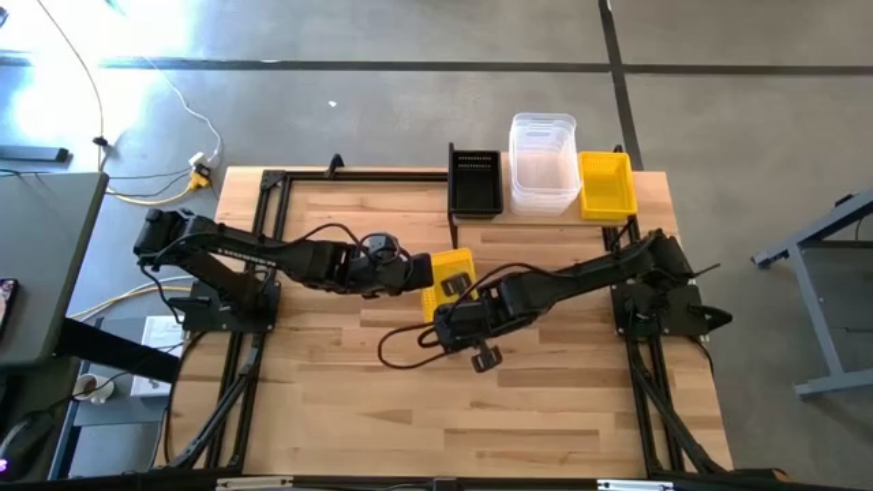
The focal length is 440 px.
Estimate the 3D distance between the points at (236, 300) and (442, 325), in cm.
46.7
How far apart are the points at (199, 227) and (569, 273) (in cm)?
56.0
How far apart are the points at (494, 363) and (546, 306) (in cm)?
20.5
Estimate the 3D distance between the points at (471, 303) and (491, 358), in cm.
15.9
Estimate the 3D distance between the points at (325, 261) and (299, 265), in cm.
4.1
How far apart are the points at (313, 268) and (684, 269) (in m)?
0.578
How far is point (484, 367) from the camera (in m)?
0.776
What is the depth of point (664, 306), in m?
0.884
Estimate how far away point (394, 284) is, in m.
0.814
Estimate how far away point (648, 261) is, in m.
0.629
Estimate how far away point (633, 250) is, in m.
0.638
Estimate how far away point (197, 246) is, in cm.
64.9
